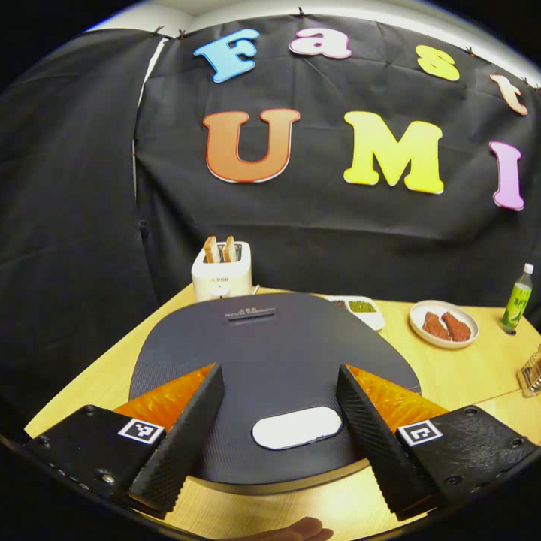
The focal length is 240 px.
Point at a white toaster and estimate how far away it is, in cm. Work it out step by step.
Location: (222, 273)
Edge pixels: (192, 275), (250, 267)
Apparent span = sqrt((250 - 192)^2 + (275 - 267)^2) = 59 px
Actual span: about 11.7 cm
Depth = focal length * actual span / apparent span = 240 * 11.7 / 59 = 47.6 cm
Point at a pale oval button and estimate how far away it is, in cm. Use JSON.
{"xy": [297, 427], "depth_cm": 10.7}
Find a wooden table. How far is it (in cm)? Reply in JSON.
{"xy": [471, 376], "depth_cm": 34.0}
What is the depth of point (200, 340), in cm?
17.5
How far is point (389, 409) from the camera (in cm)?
8.4
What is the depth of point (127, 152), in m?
0.597
